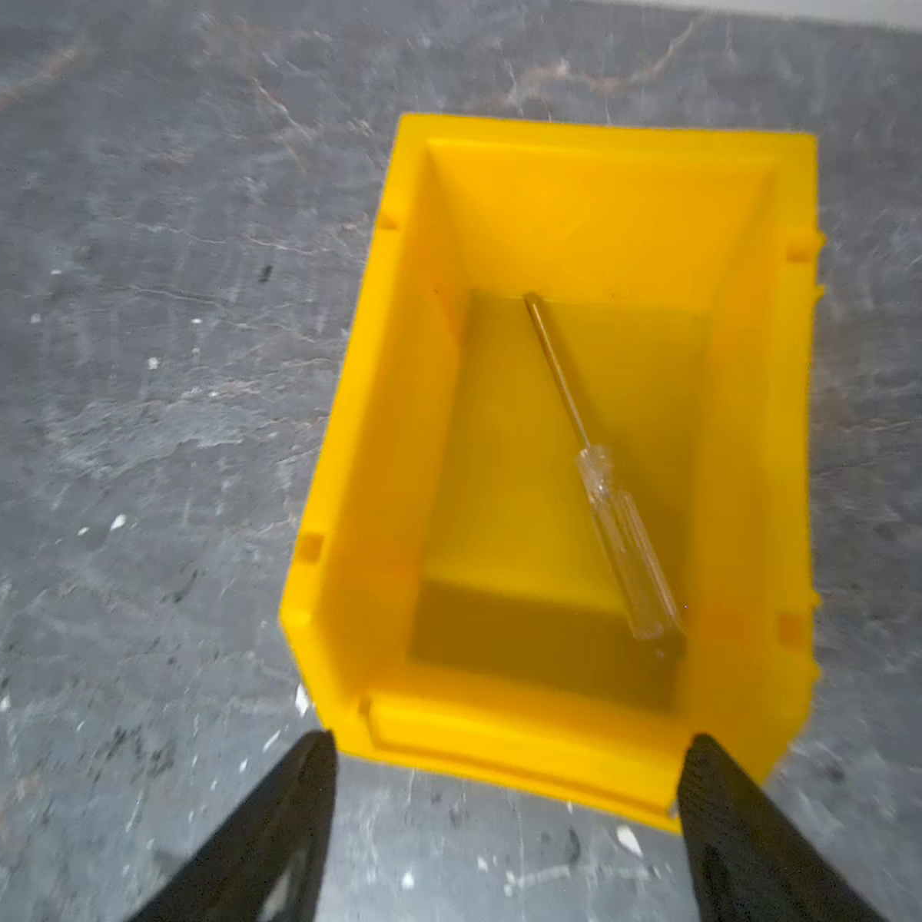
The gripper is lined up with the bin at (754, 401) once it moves 2 inches to the right and 2 inches up.
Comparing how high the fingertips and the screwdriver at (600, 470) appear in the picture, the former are lower.
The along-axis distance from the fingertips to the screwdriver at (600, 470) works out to 5 inches.
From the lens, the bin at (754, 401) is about 5 inches away.
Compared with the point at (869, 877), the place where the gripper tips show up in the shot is higher.
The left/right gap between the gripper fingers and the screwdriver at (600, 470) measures 1 inch to the right.
